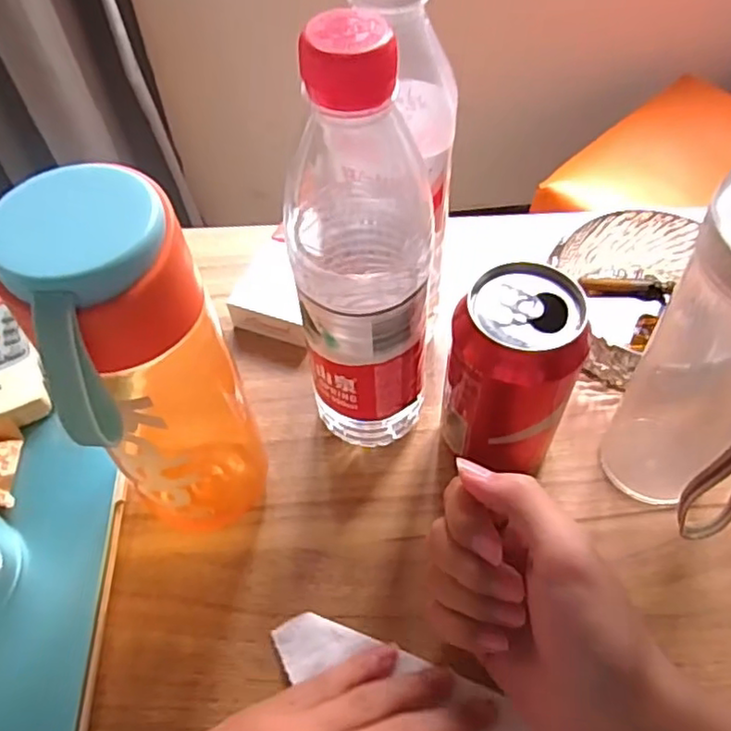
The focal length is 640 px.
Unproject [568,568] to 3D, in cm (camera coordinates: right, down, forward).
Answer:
(7.7, 7.7, 23.4)

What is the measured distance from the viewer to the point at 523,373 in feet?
0.96

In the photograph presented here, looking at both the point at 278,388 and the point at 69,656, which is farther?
the point at 278,388

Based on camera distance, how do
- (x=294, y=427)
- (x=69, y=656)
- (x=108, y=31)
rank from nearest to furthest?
(x=69, y=656), (x=294, y=427), (x=108, y=31)

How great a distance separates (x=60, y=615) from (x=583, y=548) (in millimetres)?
243

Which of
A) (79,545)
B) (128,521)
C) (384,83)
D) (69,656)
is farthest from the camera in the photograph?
(128,521)

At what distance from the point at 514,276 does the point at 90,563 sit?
25.0 centimetres

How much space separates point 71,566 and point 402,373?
190 mm

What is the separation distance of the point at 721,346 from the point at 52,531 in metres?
0.37

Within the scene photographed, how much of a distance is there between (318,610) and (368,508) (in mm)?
62

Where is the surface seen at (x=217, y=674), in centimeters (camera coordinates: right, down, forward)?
(-7.2, 15.1, 30.4)

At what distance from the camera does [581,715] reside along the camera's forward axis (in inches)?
9.42

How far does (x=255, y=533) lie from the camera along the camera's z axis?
1.135 ft

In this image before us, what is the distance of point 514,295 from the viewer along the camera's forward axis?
29.0 cm

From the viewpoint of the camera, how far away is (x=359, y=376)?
12.33 inches

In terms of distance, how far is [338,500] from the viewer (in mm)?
357

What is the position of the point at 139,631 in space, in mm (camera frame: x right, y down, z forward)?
(-115, 136, 319)

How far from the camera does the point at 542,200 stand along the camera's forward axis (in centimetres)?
99.8

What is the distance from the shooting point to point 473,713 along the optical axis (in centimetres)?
27.7

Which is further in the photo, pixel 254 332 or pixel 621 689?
pixel 254 332

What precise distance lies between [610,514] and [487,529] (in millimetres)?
121

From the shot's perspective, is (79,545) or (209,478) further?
(209,478)

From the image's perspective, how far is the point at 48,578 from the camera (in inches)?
12.27
